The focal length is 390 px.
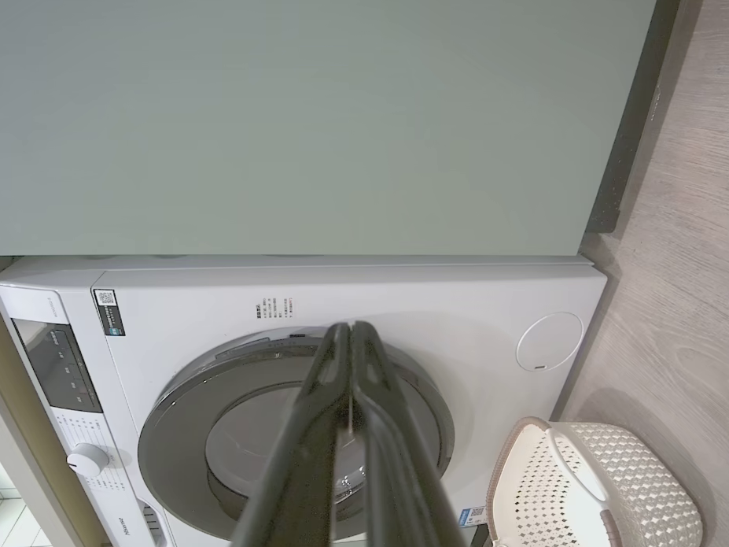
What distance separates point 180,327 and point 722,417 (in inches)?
27.39

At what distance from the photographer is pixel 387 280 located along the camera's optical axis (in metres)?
0.540

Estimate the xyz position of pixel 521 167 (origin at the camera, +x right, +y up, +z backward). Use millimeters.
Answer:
(205, 137, -520)

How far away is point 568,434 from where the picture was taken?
0.530m

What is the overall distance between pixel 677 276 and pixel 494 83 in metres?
0.359

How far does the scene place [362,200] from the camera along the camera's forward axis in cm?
50.1

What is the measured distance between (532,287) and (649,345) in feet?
0.616

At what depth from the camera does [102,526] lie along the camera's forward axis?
696mm

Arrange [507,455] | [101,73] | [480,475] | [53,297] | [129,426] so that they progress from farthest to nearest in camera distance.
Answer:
[480,475]
[507,455]
[129,426]
[53,297]
[101,73]

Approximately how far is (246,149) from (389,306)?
0.904 ft

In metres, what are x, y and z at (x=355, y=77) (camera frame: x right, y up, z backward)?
(-0.010, 0.218, -0.446)

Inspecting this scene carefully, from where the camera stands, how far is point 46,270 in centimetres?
48.2

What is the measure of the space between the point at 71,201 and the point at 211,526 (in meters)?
0.583

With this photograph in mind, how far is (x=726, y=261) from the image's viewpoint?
18.35 inches

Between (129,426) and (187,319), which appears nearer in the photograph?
(187,319)

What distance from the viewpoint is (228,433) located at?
24.22 inches

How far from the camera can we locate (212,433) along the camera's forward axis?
23.17 inches

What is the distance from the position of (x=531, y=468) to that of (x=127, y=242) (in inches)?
28.68

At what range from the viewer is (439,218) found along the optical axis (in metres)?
0.528

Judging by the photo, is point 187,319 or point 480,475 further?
point 480,475

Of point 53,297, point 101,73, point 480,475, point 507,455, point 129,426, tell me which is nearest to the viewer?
point 101,73

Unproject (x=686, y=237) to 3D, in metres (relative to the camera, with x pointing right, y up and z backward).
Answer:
(0.427, 0.048, -0.517)

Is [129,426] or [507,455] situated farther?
[507,455]
